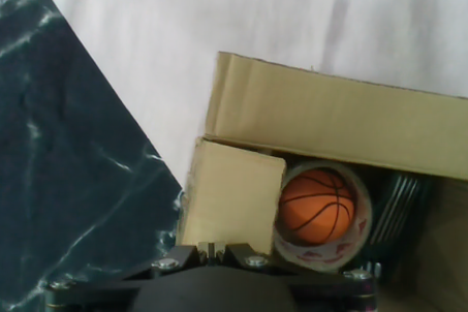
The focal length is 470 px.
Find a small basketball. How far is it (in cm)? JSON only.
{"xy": [316, 205], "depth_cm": 36.6}
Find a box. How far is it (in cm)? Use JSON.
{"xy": [284, 110], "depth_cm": 26.5}
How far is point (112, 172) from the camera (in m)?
0.416
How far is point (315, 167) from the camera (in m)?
0.361
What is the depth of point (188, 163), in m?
0.421
